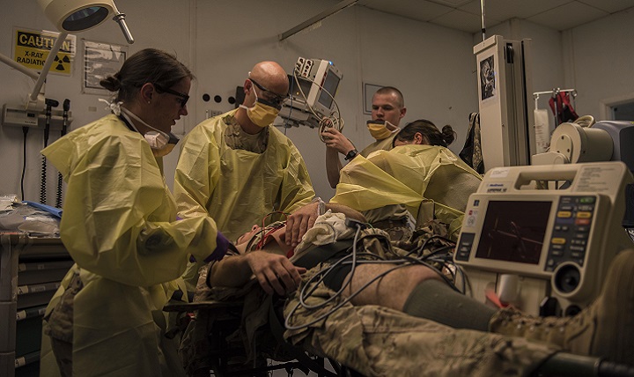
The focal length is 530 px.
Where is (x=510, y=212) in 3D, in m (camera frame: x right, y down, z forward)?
(0.45, 0.06, 1.22)

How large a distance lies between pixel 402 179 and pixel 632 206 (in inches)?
40.3

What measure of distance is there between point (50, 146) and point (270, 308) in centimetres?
86

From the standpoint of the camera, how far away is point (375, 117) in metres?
3.51

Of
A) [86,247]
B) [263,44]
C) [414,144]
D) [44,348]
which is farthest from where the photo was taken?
[263,44]

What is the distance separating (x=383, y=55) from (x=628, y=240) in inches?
148

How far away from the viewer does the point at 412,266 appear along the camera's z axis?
130cm

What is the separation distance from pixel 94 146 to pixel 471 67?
4509mm

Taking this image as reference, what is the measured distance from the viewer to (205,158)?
2.46 meters

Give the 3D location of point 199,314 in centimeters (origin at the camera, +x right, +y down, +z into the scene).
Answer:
(-39, 41, 173)

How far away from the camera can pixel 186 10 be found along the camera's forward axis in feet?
12.2

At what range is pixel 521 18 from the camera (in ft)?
16.8

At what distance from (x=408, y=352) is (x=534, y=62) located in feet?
16.6

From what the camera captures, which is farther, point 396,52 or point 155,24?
point 396,52

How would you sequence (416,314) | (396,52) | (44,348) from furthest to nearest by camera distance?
(396,52)
(44,348)
(416,314)

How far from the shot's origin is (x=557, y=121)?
12.2ft

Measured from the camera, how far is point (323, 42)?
4367mm

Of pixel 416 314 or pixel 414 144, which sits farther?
pixel 414 144

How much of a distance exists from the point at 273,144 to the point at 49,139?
4.85ft

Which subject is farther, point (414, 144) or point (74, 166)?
point (414, 144)

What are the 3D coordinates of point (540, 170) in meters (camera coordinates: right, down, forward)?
(0.54, -0.04, 1.27)

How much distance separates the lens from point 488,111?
5.41ft

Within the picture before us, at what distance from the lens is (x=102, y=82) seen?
1826 mm
